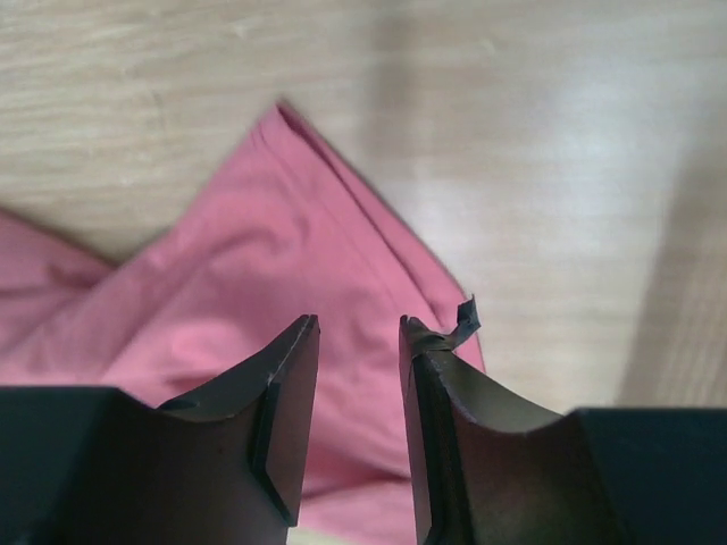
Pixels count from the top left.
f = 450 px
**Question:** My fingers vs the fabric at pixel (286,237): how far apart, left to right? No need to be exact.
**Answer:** Left 4 centimetres

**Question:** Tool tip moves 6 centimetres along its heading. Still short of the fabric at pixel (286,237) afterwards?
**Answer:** Yes

